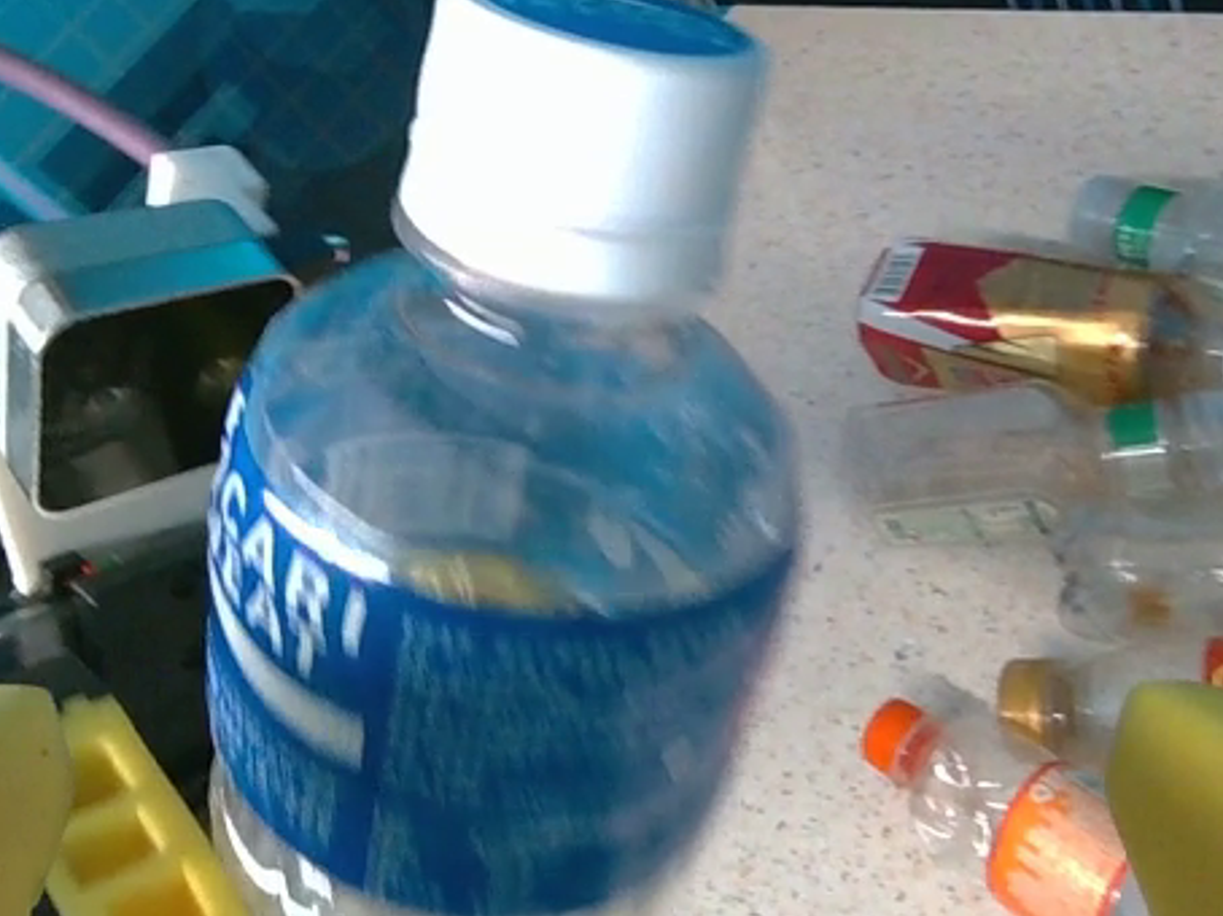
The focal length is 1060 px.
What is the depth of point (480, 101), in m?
0.091
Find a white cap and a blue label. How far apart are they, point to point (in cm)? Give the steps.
White cap: pixel (585, 106), depth ≈ 8.6 cm
Blue label: pixel (472, 763), depth ≈ 9.4 cm
Offset in the image plane ≈ 5.8 cm
Depth offset = 9.4 - 8.6 = 0.8 cm
Distance = √(offset in the image plane² + depth offset²) = √(5.8² + 0.8²) = 5.9 cm
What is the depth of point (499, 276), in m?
0.095
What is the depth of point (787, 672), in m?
0.503
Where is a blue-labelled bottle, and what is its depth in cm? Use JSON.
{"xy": [507, 488], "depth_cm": 9.3}
